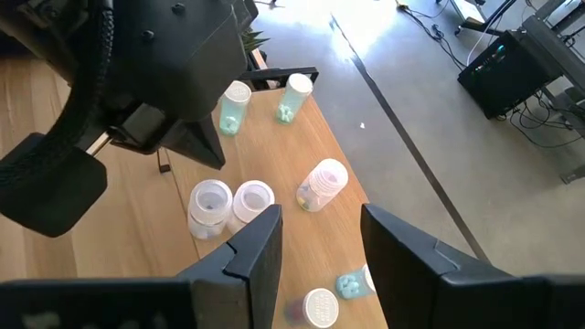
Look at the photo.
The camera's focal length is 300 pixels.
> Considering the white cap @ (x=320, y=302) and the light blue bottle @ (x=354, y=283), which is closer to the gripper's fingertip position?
white cap
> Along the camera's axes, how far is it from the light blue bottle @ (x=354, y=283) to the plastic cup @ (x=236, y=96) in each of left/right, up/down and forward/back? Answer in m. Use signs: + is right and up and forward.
(-0.112, 0.177, 0.001)
